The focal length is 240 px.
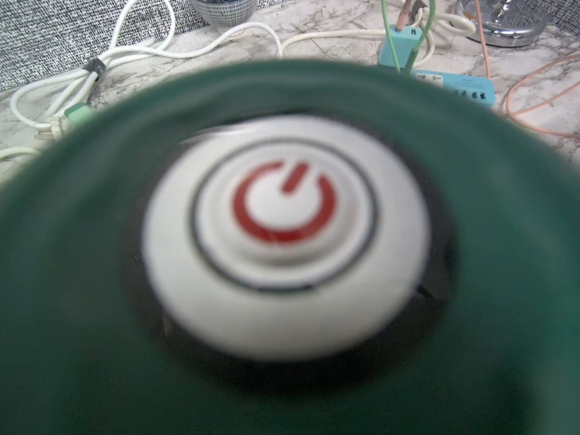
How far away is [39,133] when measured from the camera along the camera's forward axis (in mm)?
235

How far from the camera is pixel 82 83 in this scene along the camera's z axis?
27.6cm

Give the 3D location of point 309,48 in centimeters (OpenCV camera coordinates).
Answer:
(2.5, -20.7, 32.2)

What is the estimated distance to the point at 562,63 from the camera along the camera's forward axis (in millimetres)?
302

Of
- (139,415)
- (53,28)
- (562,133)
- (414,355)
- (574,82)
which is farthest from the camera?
(53,28)

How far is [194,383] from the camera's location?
86 millimetres

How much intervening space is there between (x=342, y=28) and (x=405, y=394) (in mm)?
404

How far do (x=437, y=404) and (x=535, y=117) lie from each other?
317 millimetres

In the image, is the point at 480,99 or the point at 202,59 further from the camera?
the point at 202,59

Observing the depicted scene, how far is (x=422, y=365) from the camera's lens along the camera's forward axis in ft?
0.31

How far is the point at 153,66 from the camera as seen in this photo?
0.30m

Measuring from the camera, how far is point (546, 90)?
0.28 metres

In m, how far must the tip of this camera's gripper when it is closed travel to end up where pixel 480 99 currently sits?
0.31

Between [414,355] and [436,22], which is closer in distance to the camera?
[414,355]

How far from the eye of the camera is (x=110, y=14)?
1.105 ft

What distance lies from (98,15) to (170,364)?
0.45 metres

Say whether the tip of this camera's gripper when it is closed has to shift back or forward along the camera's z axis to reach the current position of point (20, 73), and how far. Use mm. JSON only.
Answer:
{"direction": "forward", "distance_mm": 197}

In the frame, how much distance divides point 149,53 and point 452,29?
1.334ft

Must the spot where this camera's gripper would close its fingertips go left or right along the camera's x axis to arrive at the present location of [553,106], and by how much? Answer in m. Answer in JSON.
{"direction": "right", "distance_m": 0.279}

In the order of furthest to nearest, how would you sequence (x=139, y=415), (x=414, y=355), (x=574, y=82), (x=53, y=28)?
(x=53, y=28)
(x=574, y=82)
(x=414, y=355)
(x=139, y=415)

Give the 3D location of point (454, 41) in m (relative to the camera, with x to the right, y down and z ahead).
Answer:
(0.218, -0.218, 0.331)

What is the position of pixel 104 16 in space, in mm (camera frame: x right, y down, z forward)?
(-257, -260, 335)

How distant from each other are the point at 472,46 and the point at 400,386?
1.349 feet

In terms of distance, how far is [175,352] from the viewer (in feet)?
0.31

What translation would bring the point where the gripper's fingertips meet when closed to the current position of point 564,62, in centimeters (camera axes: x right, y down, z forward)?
(33.2, -22.8, 20.8)

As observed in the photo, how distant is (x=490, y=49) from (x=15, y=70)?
0.59m
